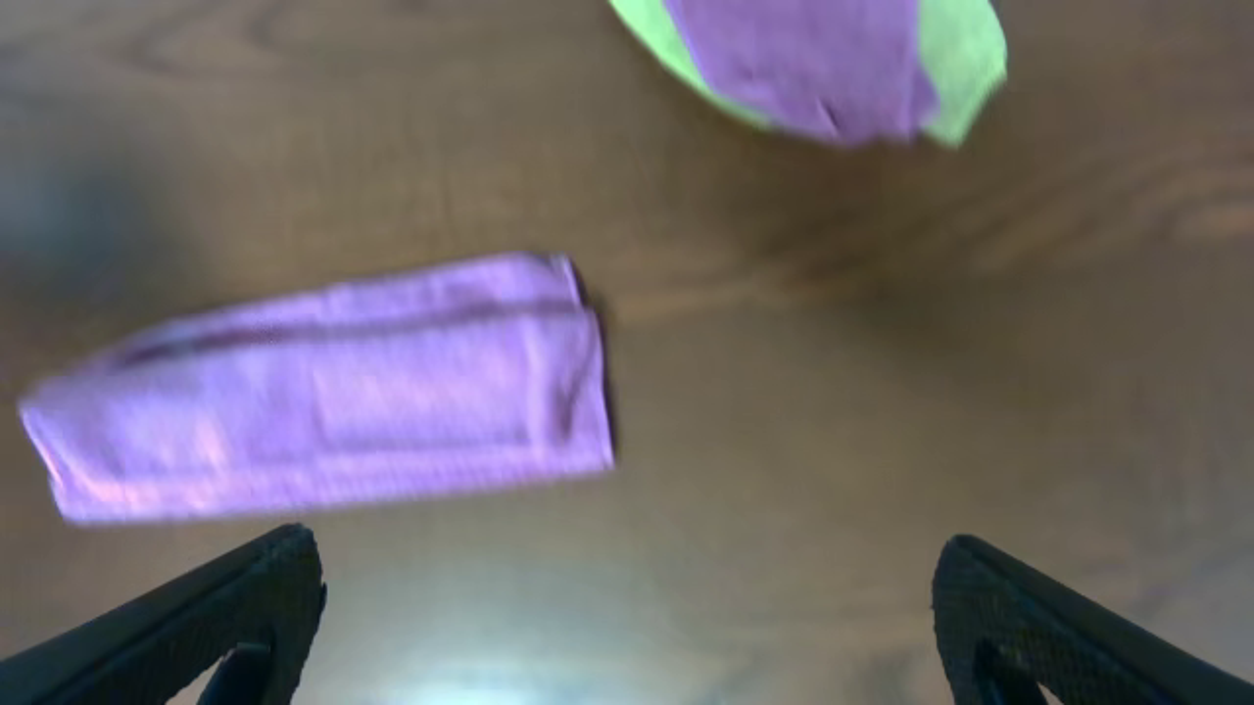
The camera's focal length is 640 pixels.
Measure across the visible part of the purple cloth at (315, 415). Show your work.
Physical size ≈ 12.5 cm
Endpoints: (298, 293), (329, 506)
Size in pixels = sqrt((329 - 298)^2 + (506 - 293)^2) = 215 px
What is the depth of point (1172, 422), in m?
0.314
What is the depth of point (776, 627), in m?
0.310
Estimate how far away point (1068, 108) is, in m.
0.356
